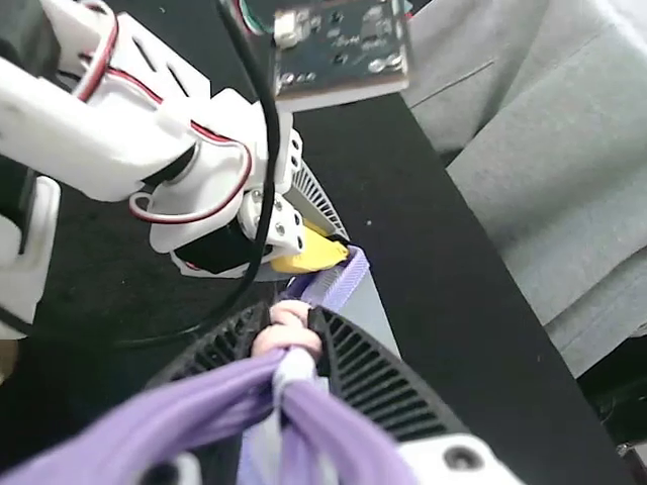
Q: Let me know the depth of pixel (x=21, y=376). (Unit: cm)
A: approx. 24.5 cm
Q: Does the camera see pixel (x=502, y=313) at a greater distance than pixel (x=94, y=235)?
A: yes
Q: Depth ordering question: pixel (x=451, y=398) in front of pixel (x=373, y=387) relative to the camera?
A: no
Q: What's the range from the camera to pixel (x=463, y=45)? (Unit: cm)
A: approx. 62.0 cm
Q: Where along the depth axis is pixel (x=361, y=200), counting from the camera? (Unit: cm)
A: approx. 47.5 cm
